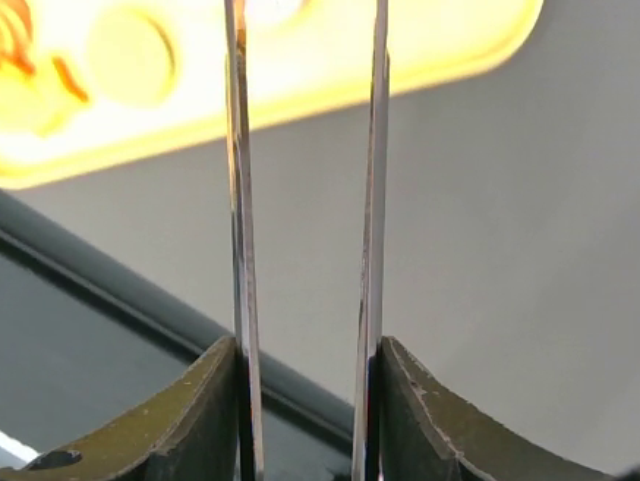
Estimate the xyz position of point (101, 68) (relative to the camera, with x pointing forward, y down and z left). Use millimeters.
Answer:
(287, -85, 108)

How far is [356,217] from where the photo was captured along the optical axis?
30.6 cm

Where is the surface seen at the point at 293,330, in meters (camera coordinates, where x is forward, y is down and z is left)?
(0.333, 0.053, 0.015)

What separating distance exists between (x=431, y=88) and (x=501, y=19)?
0.142ft

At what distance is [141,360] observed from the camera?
34.8 centimetres

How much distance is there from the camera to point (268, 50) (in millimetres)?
284

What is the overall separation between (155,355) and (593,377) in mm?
257

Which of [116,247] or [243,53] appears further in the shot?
[116,247]

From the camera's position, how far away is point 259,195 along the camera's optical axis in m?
0.31

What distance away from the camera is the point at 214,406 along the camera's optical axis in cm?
10.0

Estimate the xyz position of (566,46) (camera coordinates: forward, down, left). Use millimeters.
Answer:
(271, -91, -115)

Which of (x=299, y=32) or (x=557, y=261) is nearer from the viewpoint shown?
(x=299, y=32)

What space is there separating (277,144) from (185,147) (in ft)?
0.16

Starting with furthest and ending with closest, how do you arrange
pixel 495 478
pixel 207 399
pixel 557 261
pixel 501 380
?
pixel 501 380 → pixel 557 261 → pixel 207 399 → pixel 495 478

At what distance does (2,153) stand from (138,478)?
303 millimetres

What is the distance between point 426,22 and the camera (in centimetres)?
27.3

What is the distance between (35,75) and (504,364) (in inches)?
11.53

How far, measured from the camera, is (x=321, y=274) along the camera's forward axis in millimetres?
320

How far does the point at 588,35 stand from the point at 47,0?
0.855 feet

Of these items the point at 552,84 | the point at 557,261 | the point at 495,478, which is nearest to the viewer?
the point at 495,478

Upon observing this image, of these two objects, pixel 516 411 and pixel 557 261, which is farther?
pixel 516 411

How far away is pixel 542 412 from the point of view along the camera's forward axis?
1.084 ft

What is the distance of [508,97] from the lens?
28.0 centimetres
